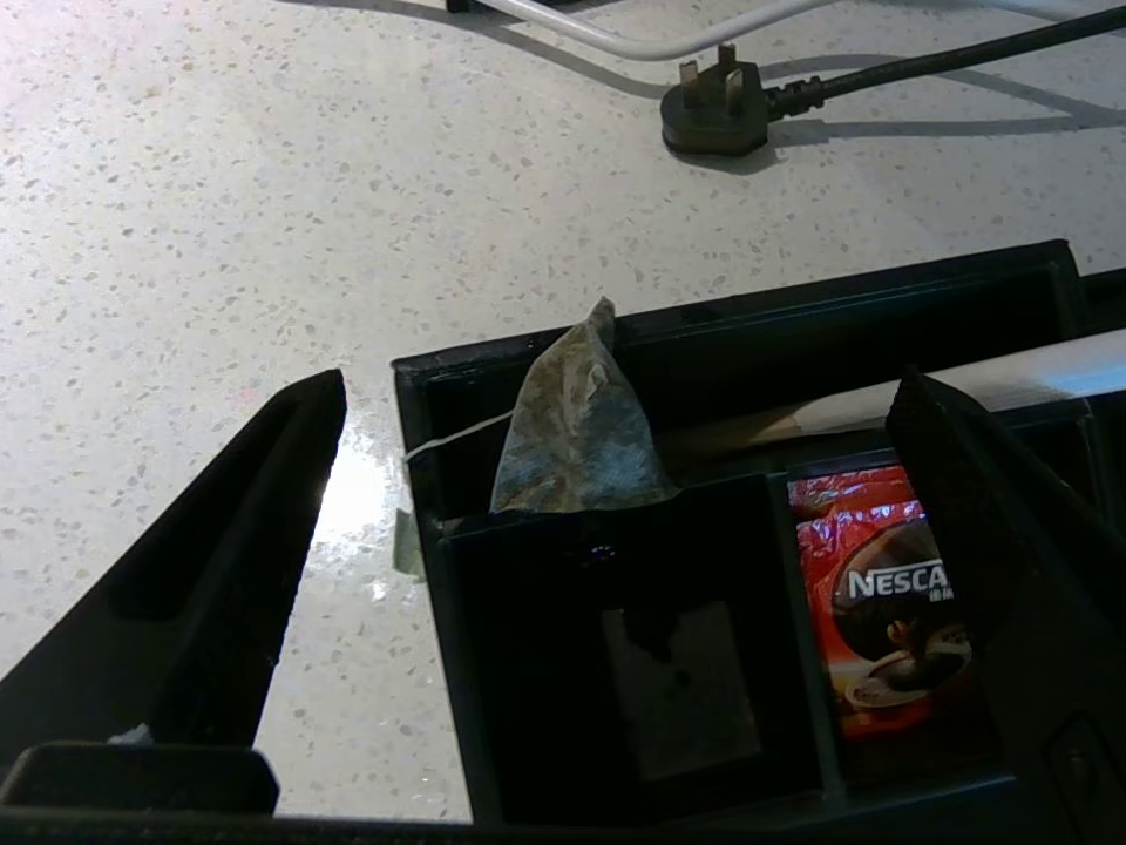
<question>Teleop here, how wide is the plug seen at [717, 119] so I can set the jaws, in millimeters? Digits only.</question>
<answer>39</answer>
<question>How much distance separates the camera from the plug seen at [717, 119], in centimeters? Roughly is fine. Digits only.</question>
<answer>28</answer>
